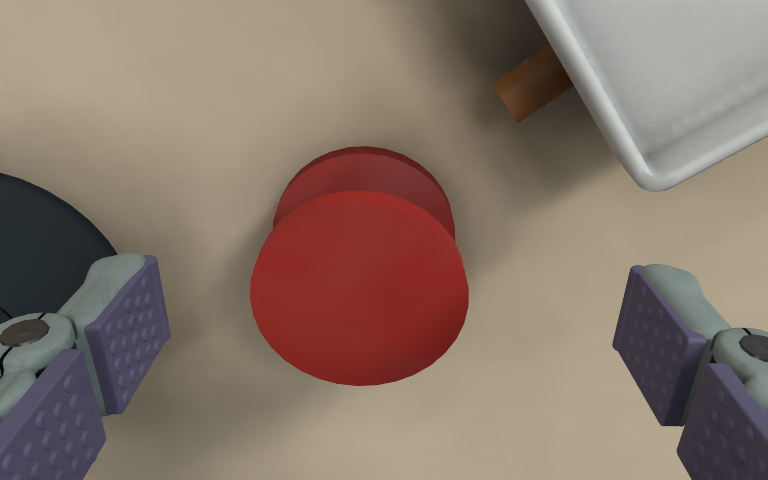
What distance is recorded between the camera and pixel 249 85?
0.208 metres

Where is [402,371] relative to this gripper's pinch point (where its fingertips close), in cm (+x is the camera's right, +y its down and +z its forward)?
(0.4, 3.1, 6.4)

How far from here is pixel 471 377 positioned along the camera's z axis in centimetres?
26.9

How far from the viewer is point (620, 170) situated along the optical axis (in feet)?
0.728

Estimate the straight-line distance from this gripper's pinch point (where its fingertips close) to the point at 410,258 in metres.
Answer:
0.044

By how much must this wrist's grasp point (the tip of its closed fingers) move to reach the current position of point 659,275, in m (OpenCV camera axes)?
(0.057, -0.006, -0.013)

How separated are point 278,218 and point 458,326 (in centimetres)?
7.9

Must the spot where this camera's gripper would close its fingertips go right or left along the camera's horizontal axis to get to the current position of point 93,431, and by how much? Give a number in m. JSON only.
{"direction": "left", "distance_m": 0.055}

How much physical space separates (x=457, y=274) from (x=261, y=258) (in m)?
0.061

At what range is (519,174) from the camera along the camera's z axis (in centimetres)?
22.3

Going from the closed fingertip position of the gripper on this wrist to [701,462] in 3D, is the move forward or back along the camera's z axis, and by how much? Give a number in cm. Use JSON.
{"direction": "back", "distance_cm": 3.5}

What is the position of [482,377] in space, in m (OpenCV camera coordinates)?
(0.045, 0.062, 0.269)

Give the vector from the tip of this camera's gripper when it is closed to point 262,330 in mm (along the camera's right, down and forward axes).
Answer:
(-42, 16, 56)

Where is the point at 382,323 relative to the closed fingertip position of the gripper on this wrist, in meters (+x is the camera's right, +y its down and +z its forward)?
(-0.002, 0.013, 0.055)

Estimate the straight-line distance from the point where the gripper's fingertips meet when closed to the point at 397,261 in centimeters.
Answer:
4.4

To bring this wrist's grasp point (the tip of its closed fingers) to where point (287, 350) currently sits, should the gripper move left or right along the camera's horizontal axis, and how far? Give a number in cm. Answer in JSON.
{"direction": "left", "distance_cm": 3.4}

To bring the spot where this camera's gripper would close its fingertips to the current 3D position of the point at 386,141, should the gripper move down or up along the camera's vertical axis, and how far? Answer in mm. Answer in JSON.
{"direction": "up", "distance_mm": 50}

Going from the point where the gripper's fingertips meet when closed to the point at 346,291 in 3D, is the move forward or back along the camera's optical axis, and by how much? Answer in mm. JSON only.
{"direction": "forward", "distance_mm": 49}

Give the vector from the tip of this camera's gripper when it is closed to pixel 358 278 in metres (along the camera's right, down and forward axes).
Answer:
(-0.010, -0.002, 0.047)

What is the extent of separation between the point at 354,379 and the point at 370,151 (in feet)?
0.264
